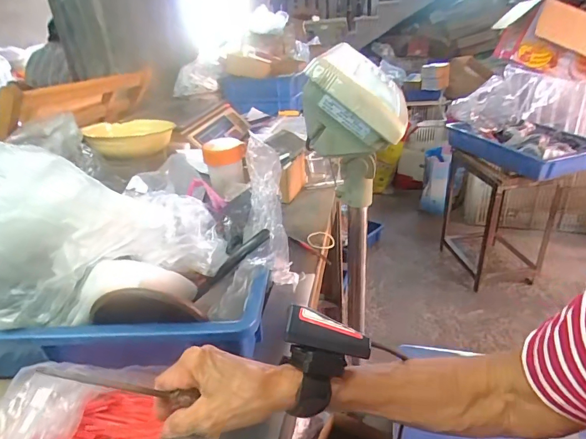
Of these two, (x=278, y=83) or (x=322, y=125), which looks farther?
(x=278, y=83)

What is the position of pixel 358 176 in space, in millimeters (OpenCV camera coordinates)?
(112, -74, 676)

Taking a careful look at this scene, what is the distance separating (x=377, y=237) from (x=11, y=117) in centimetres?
137.8

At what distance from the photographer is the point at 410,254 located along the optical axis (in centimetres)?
170.0

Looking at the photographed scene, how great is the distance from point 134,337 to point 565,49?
71.86 inches

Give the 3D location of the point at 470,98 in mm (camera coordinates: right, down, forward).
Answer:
(634, -434, 1412)

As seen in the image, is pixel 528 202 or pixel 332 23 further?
pixel 332 23

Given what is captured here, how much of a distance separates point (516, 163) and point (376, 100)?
0.88m

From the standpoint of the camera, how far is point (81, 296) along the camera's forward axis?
0.39m

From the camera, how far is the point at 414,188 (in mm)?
2275

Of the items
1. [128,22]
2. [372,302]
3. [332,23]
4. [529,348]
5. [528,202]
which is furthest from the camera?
[332,23]

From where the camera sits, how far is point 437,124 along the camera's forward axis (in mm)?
2279

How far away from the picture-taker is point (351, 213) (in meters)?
0.72

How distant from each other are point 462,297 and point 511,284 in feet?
0.65

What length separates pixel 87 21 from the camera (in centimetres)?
120.0

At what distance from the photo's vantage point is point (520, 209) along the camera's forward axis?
1.75m

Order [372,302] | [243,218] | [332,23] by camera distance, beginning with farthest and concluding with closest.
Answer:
[332,23] > [372,302] > [243,218]

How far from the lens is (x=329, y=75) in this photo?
0.51m

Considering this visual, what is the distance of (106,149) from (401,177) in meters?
1.73

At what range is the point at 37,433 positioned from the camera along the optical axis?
0.28 meters

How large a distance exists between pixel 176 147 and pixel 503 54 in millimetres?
1459

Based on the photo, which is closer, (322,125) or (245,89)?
(322,125)

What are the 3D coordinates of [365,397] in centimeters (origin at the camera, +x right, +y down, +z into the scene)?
(5.8, 14.3, 31.8)
